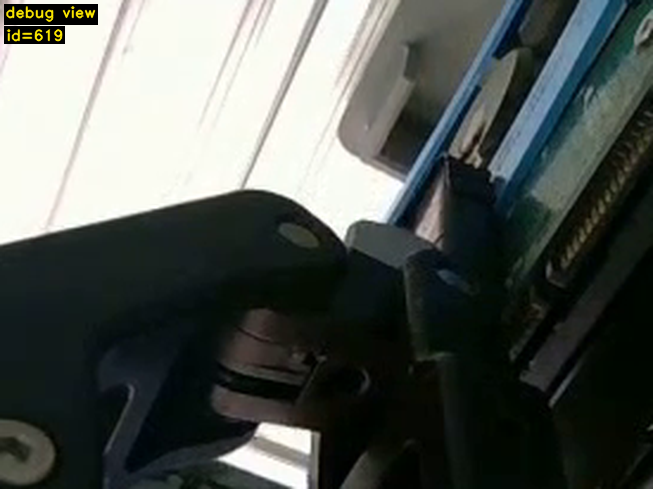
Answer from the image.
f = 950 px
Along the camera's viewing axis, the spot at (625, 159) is 0.106m out.
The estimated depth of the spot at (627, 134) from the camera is 0.106m.
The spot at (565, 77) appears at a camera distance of 0.141m.
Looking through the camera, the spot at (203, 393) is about 0.107m away.
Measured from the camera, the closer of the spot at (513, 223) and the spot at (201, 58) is the spot at (513, 223).
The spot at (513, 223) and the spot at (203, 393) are 0.056m apart.
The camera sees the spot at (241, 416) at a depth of 0.109m.
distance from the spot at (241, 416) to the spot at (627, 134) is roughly 0.055m
